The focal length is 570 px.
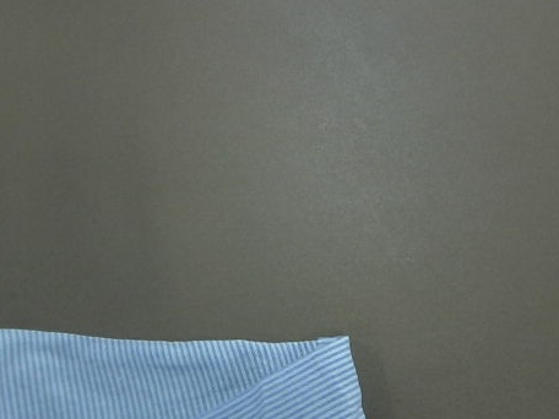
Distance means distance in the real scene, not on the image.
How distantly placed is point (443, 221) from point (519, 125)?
0.229 feet

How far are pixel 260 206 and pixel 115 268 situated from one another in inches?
2.89

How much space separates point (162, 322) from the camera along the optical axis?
25.3 cm

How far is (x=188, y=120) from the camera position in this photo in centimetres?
29.4

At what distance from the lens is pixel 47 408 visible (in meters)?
0.235

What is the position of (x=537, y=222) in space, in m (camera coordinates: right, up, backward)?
(0.124, -0.006, -0.271)

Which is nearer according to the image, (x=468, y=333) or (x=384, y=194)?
(x=468, y=333)

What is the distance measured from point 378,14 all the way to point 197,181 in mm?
142

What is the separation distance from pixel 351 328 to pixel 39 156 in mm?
175

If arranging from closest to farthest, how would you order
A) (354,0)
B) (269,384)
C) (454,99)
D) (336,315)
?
(269,384), (336,315), (454,99), (354,0)

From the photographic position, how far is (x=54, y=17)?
32.0cm

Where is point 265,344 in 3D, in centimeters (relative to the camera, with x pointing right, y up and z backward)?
(-0.6, -5.9, -24.4)

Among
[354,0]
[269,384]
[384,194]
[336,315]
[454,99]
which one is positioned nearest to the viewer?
[269,384]

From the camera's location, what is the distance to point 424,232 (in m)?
0.269

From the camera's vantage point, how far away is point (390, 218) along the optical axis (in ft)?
0.893

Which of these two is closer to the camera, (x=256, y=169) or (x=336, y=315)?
(x=336, y=315)

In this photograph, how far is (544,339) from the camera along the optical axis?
0.249 metres

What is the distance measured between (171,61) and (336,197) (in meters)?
0.118

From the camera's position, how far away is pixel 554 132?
29.0cm

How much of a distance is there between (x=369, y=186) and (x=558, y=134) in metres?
0.103

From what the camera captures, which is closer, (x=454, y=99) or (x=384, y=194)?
(x=384, y=194)

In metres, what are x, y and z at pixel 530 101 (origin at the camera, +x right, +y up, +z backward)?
(0.132, 0.057, -0.297)

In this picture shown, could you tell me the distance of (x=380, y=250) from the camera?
0.872ft
